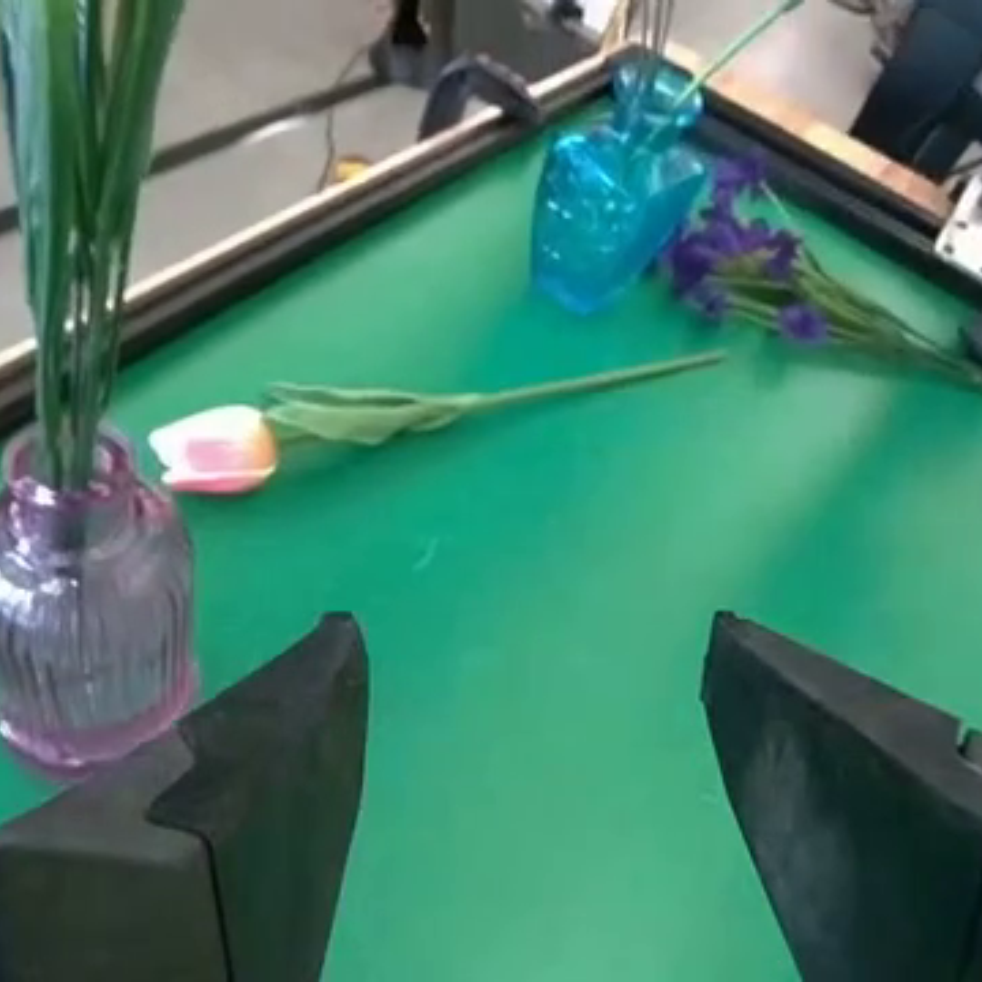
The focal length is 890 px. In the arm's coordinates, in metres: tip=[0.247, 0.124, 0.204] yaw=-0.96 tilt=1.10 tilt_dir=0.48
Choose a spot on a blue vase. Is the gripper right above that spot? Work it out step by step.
Blue vase: at (623, 175)
Spot straight below the gripper: below the image
Gap right in the image ≈ 0.101 m
Gap up in the image ≈ 0.362 m
Image right, in the arm's axes = (cos(yaw), sin(yaw)) = (cos(-0.96), sin(-0.96)) = (0.574, -0.819)
Image up, in the arm's axes = (-sin(yaw), cos(yaw)) = (0.819, 0.574)
Move = gap right × image right + gap up × image up = 0.101 × (0.574, -0.819) + 0.362 × (0.819, 0.574) = (0.354, 0.125) m
Target = tip + move = (0.247, 0.124) + (0.354, 0.125) = (0.601, 0.249) m
Distance to move = √(0.354² + 0.125²) = 0.375 m
Lined up (within 0.02 m)? 0.375 ≥ 0.02, so no
